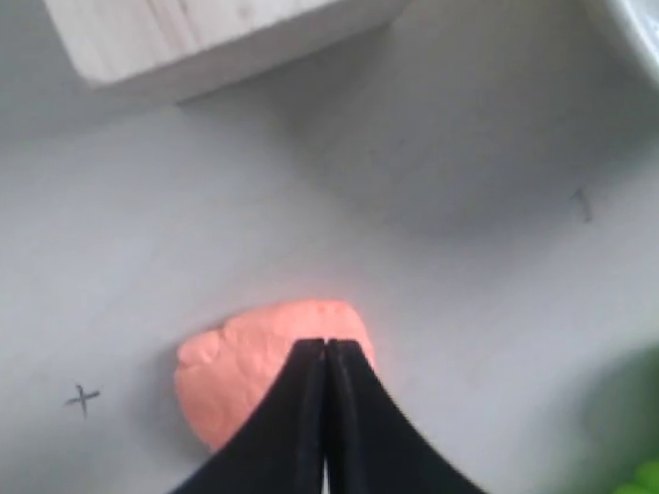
At what distance from the camera does the point at [110, 436] appear?
About 0.168 meters.

Measure the point at [411, 221] to the point at [556, 457], straight line.
Somewhere around 0.087 meters.

Which one is farther, camera-wise: the point at [556, 457] or the point at [419, 142]?
The point at [556, 457] lies farther out.

Camera-to-point at [411, 221] range?
Somewhere near 0.159 meters.

How far does the point at [226, 256] lie from the point of view of this shot?
I'd say 0.158 meters.

depth from camera for the point at [158, 109]
It's 0.147 meters away.

How far from the camera would you say the point at [198, 117] is?
Approximately 0.149 meters.

